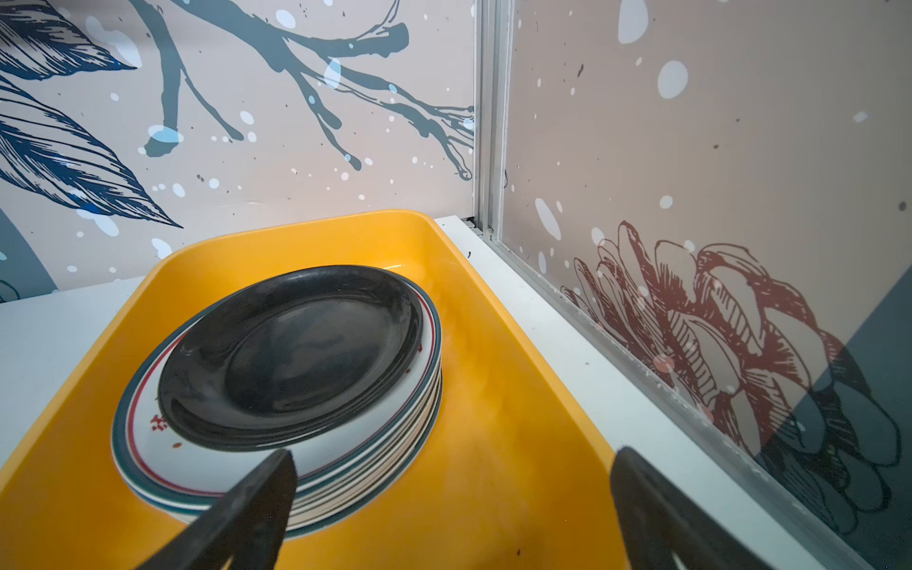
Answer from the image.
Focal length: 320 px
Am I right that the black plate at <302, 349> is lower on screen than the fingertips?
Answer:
no
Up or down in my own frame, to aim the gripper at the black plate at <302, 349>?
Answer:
down
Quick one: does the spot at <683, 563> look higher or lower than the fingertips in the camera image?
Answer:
lower
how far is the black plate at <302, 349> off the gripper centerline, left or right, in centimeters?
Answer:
10.0 cm to the left
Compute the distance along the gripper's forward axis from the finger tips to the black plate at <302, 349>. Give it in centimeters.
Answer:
11.1 cm
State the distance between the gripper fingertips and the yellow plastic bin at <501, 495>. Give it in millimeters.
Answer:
121 mm
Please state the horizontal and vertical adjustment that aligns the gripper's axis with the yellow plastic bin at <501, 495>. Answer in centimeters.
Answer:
3.0 cm to the right, then 10.4 cm down
